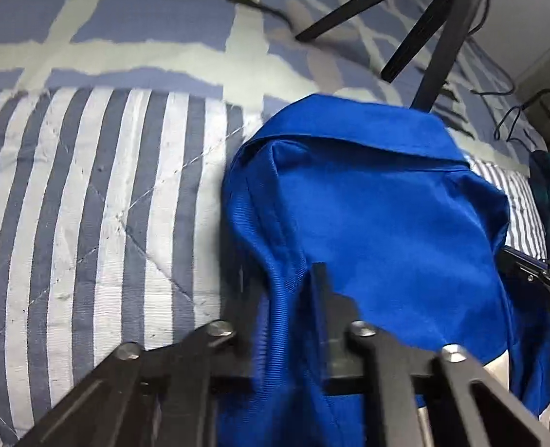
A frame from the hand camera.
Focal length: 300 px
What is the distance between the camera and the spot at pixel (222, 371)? 7.0 cm
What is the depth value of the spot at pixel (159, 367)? 6.8 cm
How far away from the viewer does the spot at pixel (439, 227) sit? 15.9 cm
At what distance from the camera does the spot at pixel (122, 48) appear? 17.0 cm
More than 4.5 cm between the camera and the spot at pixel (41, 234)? yes
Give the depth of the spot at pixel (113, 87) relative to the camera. 15.4 cm
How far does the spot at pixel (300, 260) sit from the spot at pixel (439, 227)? 9.9 cm
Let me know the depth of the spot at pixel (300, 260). 11.4 cm
